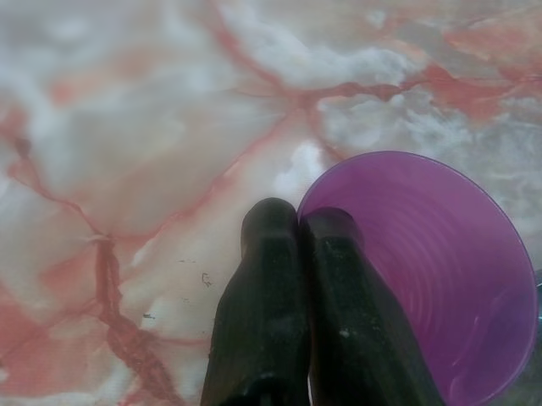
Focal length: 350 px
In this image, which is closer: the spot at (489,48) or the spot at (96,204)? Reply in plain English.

For the spot at (489,48) versus the spot at (96,204), closer to the camera is the spot at (96,204).

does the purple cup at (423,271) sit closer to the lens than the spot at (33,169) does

yes

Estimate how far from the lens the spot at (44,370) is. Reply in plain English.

The spot at (44,370) sits 6.0 in from the camera.

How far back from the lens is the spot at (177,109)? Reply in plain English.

The camera is separated from the spot at (177,109) by 8.8 in.

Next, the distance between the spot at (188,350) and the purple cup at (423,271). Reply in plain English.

The segment joining the spot at (188,350) and the purple cup at (423,271) has a length of 4.4 in.

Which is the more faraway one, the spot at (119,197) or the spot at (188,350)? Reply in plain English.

From the camera's viewpoint, the farther of the spot at (119,197) and the spot at (188,350) is the spot at (119,197).

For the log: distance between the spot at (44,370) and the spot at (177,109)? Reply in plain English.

The real-world distance between the spot at (44,370) and the spot at (177,109) is approximately 6.3 in.

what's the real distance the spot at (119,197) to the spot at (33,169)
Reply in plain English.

The estimated distance from the spot at (33,169) to the spot at (119,197) is 2.1 in.

